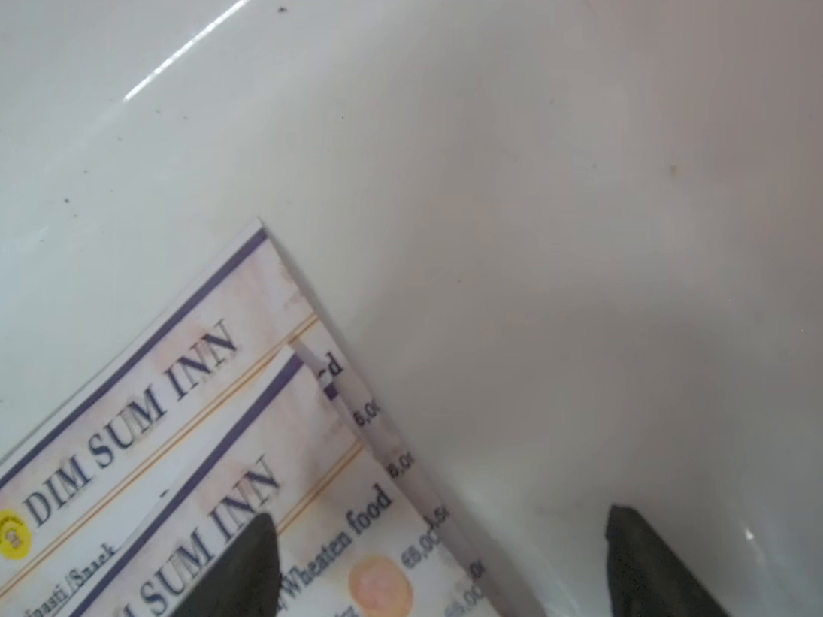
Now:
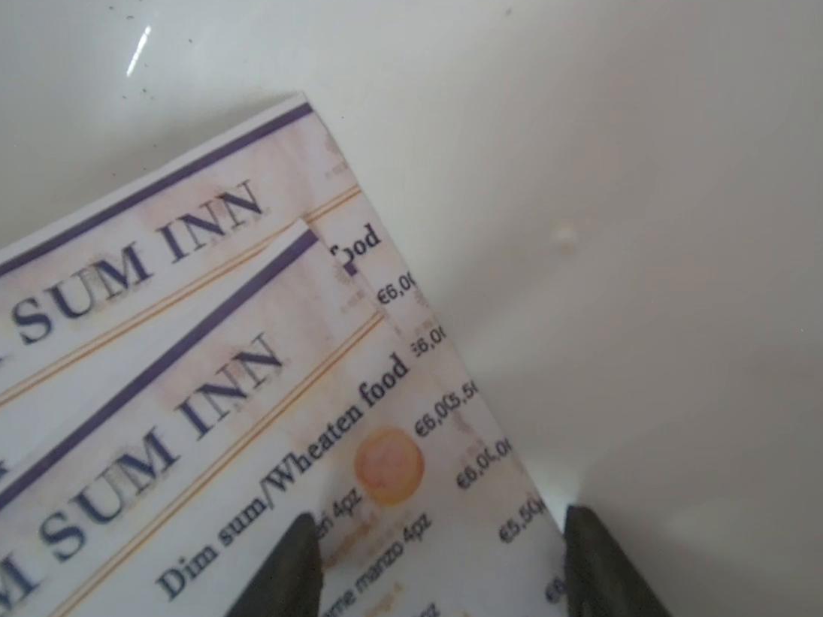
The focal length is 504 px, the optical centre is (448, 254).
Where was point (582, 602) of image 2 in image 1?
on the gripper
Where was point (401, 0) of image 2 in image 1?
[145, 310]
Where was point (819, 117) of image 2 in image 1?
[418, 418]
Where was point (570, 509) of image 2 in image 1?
on the gripper
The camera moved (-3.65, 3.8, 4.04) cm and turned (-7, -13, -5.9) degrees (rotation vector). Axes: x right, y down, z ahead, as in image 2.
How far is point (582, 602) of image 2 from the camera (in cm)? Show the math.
Match in image 1: it moves with the camera, so can't triangulate
Depth ≈ 8.6 cm
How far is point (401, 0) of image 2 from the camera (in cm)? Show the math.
Match in image 1: (145, 310)
Lens distortion: small, but non-square pixels can throw off triangulation
Depth ≈ 10.2 cm
